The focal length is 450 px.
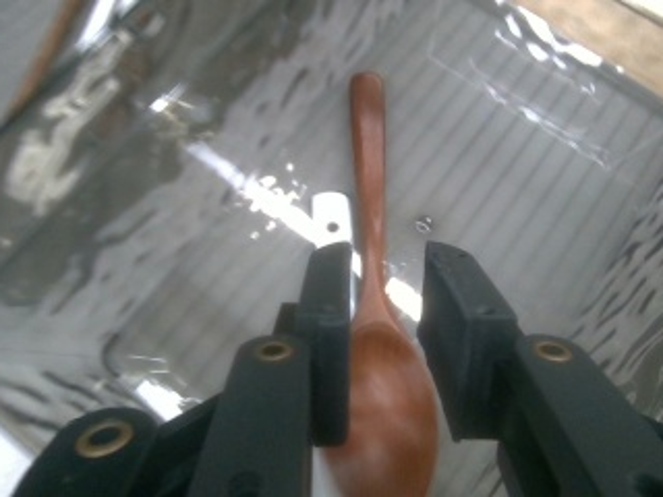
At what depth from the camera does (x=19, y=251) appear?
0.120 m

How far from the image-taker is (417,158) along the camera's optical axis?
0.673 ft

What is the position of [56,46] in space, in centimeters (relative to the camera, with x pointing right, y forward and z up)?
(-13.4, 22.3, 9.9)

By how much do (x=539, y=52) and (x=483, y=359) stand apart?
0.665 ft

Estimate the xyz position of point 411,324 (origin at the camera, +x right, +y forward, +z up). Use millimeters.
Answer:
(33, 185, -31)

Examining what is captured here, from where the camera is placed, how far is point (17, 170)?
138 millimetres

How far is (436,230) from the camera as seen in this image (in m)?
0.196

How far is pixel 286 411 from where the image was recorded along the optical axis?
0.182 ft

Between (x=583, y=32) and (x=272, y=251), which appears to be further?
(x=583, y=32)

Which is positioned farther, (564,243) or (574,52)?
(574,52)

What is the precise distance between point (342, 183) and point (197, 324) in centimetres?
8.7

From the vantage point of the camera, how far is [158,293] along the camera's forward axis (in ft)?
0.626

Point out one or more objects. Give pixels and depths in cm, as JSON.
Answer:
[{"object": "brown wooden spoon", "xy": [371, 156], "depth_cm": 19.8}]

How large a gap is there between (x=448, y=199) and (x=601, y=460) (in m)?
0.161

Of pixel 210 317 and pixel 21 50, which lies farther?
pixel 21 50

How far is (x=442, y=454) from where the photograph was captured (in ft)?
0.561

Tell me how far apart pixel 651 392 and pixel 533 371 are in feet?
0.254

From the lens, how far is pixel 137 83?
0.155 m
